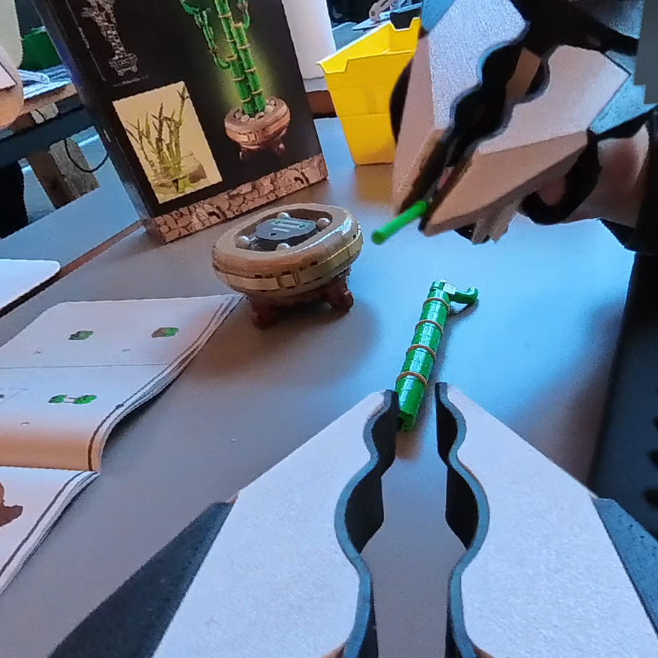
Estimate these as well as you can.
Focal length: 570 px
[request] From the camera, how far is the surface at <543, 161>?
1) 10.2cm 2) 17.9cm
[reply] 2)
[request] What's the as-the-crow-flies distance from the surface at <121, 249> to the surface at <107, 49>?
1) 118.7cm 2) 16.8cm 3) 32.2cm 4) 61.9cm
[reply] 2)
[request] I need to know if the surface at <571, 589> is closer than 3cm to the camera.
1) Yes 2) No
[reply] 2)
